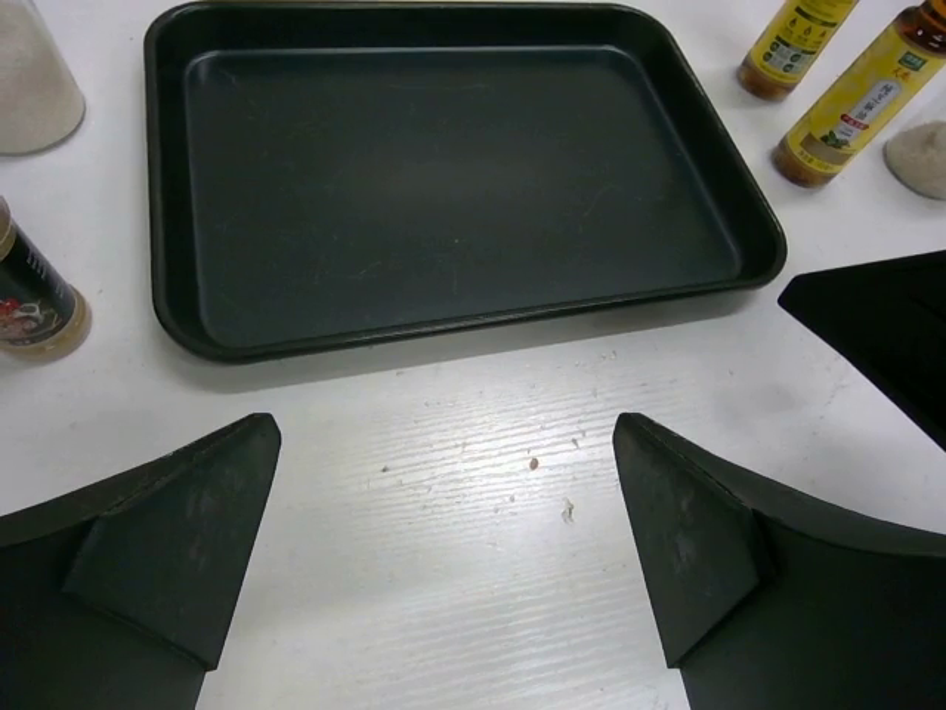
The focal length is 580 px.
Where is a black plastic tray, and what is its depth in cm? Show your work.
Location: (376, 173)
Edge pixels: (151, 183), (743, 164)
Span in pixels = √((743 − 151)² + (183 − 164)²) = 592 px
Physical span ≈ 33.9 cm
Depth = focal length × physical span / span in pixels = 580 × 33.9 / 592 = 33.2 cm
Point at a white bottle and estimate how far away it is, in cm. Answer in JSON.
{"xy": [40, 96], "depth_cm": 28.4}
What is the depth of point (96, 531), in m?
0.078
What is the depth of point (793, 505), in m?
0.085
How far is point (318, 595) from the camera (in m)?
0.236
